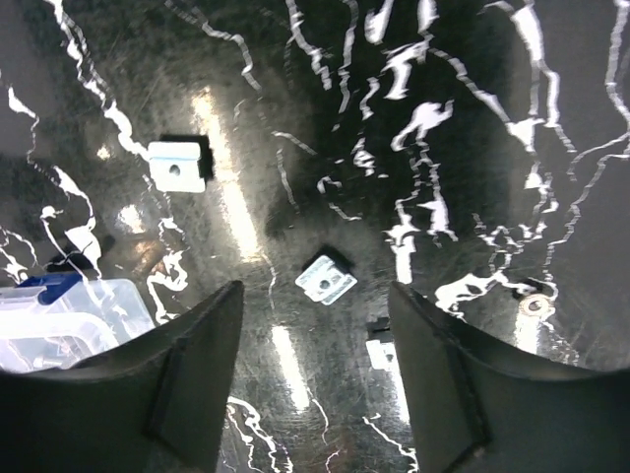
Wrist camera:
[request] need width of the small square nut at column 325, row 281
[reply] Around 0.019 m
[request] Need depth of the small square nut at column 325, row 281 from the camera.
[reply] Around 0.167 m
